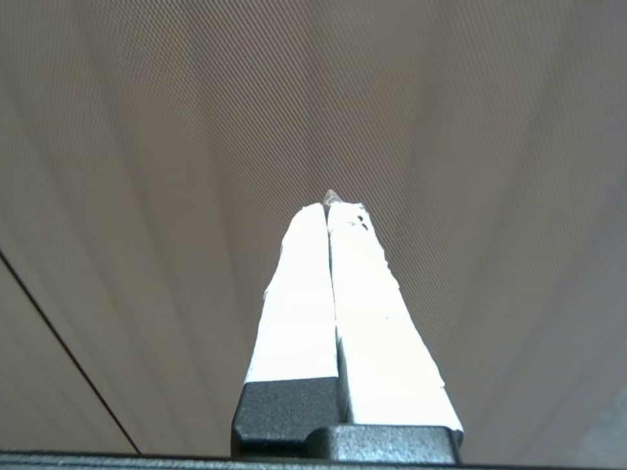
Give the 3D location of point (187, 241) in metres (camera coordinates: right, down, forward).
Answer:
(-0.078, 0.004, 0.255)

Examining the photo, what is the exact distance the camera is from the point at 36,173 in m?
0.23

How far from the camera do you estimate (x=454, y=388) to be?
1.099 ft

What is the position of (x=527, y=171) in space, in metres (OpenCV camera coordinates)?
(0.103, -0.031, 0.206)

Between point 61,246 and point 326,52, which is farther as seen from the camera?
point 61,246

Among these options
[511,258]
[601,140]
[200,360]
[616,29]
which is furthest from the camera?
[200,360]

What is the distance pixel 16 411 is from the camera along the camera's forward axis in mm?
444

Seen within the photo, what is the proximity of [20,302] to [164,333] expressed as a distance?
0.11 meters

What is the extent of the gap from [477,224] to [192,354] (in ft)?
0.78

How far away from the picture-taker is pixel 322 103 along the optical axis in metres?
0.19

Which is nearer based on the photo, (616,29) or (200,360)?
(616,29)

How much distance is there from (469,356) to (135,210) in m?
0.25

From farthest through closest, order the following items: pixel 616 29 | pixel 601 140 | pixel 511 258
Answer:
pixel 511 258 → pixel 601 140 → pixel 616 29

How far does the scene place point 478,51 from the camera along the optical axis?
173 millimetres

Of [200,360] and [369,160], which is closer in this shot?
[369,160]

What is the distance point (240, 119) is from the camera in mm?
199

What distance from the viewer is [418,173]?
0.696ft

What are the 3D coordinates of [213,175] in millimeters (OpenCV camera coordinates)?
(-54, -32, 221)

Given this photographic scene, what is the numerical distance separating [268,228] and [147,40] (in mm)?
113

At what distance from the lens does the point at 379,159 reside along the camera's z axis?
0.21m

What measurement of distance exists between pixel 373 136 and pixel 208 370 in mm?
249

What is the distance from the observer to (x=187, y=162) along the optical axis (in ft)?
0.71

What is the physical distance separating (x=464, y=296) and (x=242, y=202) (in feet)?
0.49
